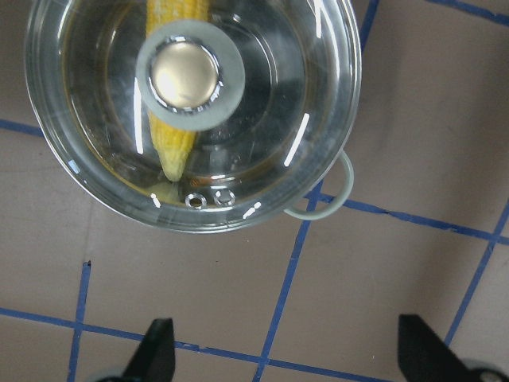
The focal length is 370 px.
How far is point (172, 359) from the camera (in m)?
0.147
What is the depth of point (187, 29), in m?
0.231
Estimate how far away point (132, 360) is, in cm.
11.6
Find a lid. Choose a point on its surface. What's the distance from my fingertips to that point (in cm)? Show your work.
Where the fingertips would meet: at (283, 324), depth ≈ 16.0 cm
Lid: at (262, 104), depth ≈ 37.6 cm
Ahead = object depth - fingertip depth = 37.6 - 16.0 = 21.6 cm
Right of the fingertips ≈ -0.5 cm
Down from the fingertips ≈ -14.5 cm
Total distance = √(ahead² + right² + down²) = √(21.6² + (-0.5)² + (-14.5)²) = 26.0 cm
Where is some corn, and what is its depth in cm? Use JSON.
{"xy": [174, 144], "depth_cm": 31.3}
